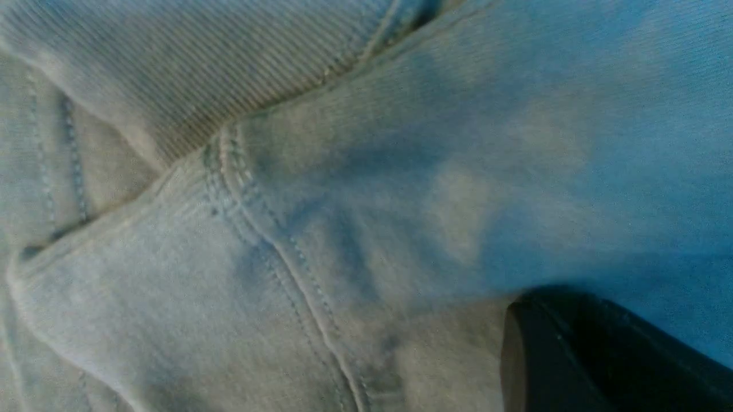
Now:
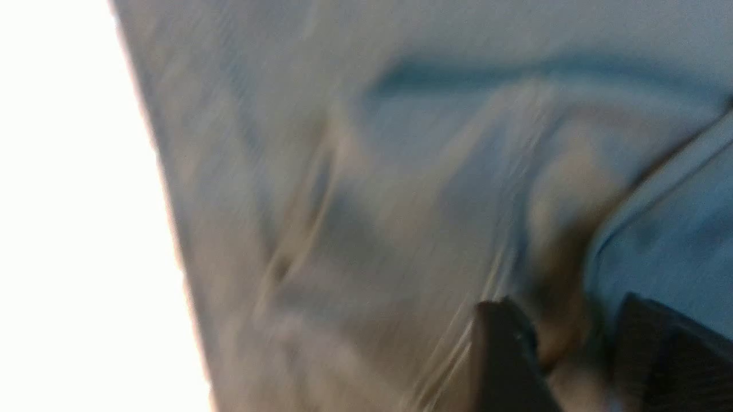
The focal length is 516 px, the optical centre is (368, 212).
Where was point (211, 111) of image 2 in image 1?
out of view
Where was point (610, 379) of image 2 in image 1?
on the gripper
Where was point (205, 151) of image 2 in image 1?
out of view
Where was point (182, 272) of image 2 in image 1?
out of view
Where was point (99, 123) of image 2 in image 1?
out of view
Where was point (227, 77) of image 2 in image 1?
out of view
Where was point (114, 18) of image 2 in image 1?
out of view
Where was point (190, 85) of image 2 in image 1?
out of view
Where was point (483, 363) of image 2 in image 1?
on the gripper
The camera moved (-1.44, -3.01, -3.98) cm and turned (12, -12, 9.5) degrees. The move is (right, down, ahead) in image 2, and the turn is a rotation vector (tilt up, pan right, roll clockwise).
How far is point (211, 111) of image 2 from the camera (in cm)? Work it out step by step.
Match in image 1: out of view, so can't triangulate
Depth ≈ 14.0 cm
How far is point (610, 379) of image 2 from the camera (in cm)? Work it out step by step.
Match in image 1: it moves with the camera, so can't triangulate
Depth ≈ 12.2 cm
